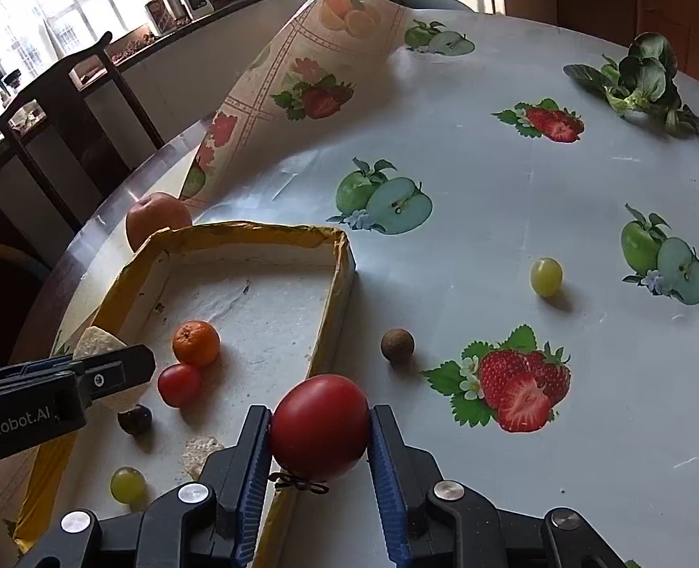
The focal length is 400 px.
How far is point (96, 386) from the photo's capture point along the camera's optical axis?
140mm

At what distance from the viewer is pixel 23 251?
0.94 m

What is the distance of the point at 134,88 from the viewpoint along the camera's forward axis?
1.01 m

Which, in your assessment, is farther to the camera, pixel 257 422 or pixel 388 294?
pixel 388 294

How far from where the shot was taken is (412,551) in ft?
0.20

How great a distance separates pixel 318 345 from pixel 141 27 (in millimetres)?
1384

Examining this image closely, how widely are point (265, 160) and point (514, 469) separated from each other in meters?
0.37

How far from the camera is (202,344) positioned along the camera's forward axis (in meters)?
0.26

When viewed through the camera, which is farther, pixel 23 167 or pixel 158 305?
pixel 23 167

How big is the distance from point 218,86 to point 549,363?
4.439 ft

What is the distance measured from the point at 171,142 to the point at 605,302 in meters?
0.72

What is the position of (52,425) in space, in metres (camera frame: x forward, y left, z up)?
(0.091, 0.091, -0.042)

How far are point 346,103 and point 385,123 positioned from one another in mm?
64

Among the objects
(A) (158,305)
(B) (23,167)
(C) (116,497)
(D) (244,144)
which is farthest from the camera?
(B) (23,167)

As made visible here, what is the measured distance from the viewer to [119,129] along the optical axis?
1018mm

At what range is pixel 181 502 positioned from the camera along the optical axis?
0.07 metres

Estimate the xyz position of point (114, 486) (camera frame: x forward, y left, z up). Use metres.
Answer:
(0.204, 0.154, -0.132)

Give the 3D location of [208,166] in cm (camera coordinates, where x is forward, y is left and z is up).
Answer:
(41.5, 15.6, 13.5)

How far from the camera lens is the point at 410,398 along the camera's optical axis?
23.5 centimetres

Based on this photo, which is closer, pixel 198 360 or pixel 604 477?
pixel 604 477

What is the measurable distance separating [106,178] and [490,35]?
1098mm

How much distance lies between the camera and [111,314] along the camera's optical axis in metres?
0.28

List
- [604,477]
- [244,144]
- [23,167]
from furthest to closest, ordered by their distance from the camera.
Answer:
[23,167], [244,144], [604,477]
